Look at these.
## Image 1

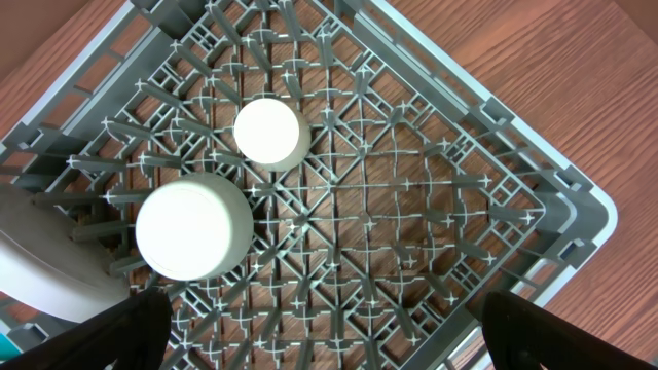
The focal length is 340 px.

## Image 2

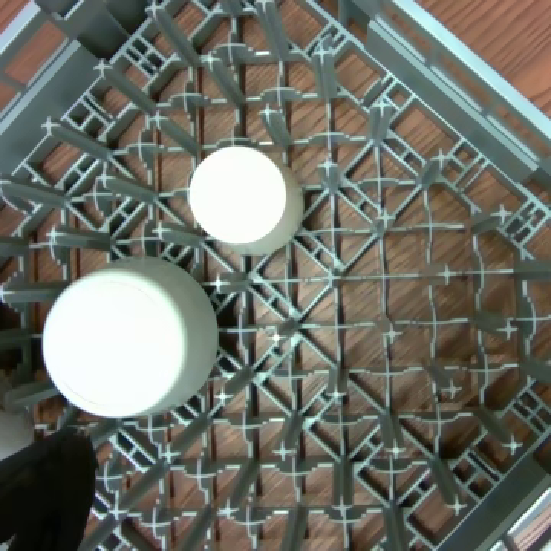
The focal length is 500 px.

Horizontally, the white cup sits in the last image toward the left.
